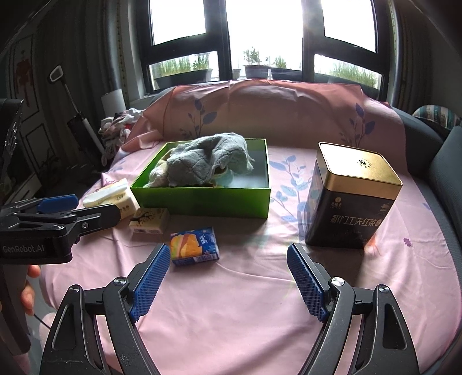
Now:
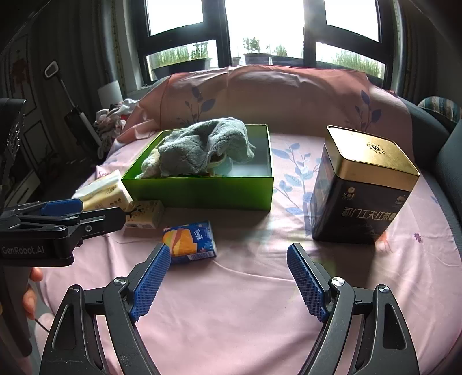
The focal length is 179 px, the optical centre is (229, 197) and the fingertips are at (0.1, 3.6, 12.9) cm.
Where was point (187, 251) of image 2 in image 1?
[193, 253]
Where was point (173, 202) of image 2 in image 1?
[179, 210]
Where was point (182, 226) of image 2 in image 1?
[189, 231]
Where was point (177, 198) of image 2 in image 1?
[183, 206]
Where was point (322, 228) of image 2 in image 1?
[313, 234]
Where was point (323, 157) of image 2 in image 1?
[315, 170]
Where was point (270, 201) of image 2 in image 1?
[267, 210]
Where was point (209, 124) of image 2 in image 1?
[213, 139]
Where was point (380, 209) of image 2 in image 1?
[366, 216]
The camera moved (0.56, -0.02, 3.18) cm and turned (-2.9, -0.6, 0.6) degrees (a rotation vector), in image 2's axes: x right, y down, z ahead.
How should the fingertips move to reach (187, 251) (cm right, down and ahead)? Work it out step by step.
Match in image 1: (193, 253)
Lens distortion: small
Corrected for the turn = (193, 253) rotated by (2.9, 0.6, -0.6) degrees = (196, 243)
Parallax in x = 196 - 187 = 9 px, too small to triangulate
Depth ~ 22.4 cm
Right of the camera ~ -5.5 cm
Down from the camera ~ 7.1 cm
From the fingertips = (right, down, depth) - fingertips = (-5.5, 7.1, 22.4) - (0.1, 3.6, 12.9) = (-5.6, 3.5, 9.5) cm
Is that point where the fingertips would close? no
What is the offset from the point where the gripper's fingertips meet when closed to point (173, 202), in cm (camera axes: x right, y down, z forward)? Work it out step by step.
Match in image 1: (179, 210)
Lens distortion: small
Corrected for the turn = (179, 210) rotated by (2.9, 0.6, -0.6) degrees = (181, 201)
Parallax in x = 181 - 173 = 8 px, too small to triangulate
Depth ~ 31.0 cm
Right of the camera ~ -10.0 cm
Down from the camera ~ 0.9 cm
From the fingertips = (right, down, depth) - fingertips = (-10.0, 0.9, 31.0) - (0.1, 3.6, 12.9) = (-10.1, -2.7, 18.1) cm
Is that point where the fingertips would close? no
